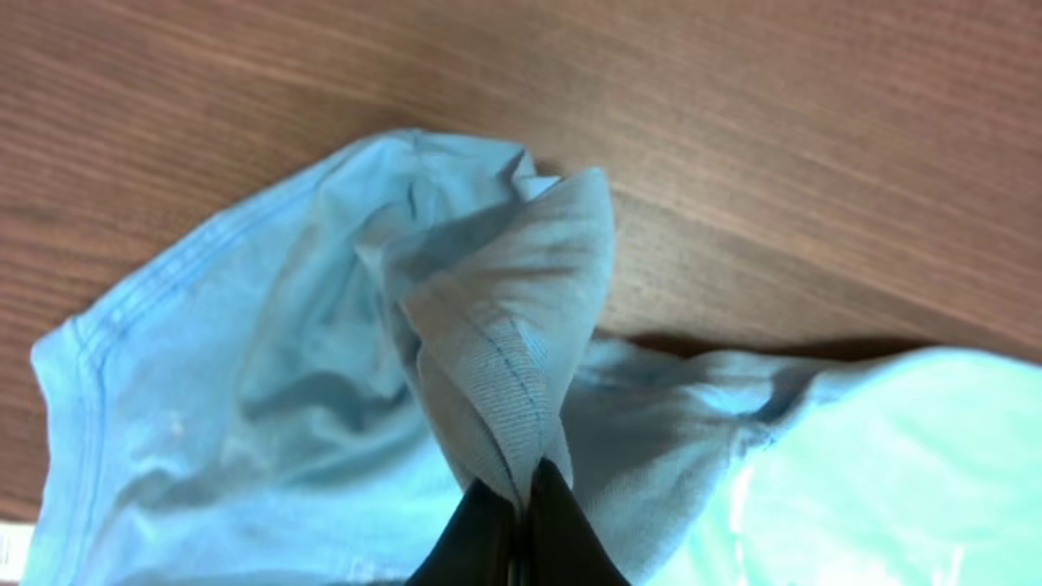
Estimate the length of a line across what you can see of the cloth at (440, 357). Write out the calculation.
Physical span ≈ 42.6 cm
Edges: (33, 357), (998, 357)
Span in the image = 998 - 33 = 965 px
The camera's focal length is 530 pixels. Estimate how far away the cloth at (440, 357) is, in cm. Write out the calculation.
Distance from the camera = focal length · physical span / span in the image = 530 · 42.6 / 965 = 23.4 cm
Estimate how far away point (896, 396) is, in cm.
24.3
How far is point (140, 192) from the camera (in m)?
0.213
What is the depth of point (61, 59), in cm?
20.5
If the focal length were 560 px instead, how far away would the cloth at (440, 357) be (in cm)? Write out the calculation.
Distance from the camera = focal length · physical span / span in the image = 560 · 42.6 / 965 = 24.7 cm
